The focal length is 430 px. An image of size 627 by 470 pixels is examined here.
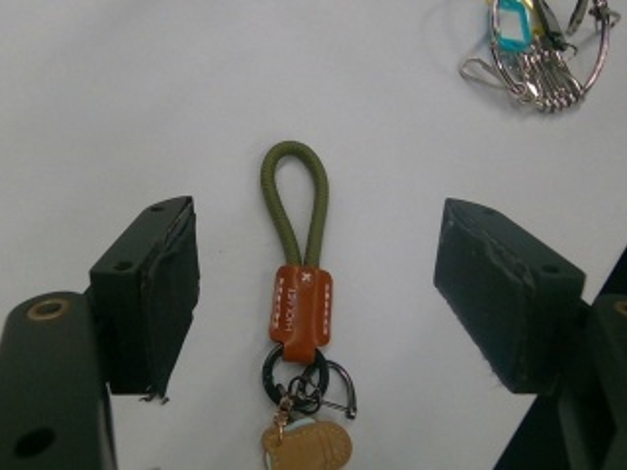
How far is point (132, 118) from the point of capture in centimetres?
20.2

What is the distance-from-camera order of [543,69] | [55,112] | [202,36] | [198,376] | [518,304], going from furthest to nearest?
[543,69]
[202,36]
[55,112]
[198,376]
[518,304]

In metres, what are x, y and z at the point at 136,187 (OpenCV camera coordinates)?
(-0.082, -0.022, 0.191)

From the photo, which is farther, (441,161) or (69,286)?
(441,161)

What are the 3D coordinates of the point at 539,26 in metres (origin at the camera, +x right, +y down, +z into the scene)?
(0.137, -0.127, 0.263)

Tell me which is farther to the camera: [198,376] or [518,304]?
[198,376]

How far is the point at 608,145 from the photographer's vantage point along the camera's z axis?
0.254 m

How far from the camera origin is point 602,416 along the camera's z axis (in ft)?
0.219

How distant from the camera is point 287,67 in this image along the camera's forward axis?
23.0 cm

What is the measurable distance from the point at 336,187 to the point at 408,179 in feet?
0.128

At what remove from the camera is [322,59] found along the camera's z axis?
0.236m

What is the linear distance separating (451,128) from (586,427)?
0.635 ft

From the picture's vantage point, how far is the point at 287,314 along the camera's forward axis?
0.173 m

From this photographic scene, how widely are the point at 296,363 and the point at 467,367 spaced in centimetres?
7.7

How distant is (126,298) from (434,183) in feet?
0.596

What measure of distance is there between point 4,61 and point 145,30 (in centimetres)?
7.0

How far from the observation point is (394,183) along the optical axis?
21.8 cm

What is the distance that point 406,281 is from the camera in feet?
0.659

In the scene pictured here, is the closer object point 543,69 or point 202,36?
point 202,36

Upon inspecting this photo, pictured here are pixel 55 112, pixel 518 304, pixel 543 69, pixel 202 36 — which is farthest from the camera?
pixel 543 69

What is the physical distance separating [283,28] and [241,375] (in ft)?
0.614

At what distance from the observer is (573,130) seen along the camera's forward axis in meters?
0.253

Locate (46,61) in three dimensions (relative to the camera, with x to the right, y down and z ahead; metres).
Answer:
(-0.134, -0.087, 0.203)
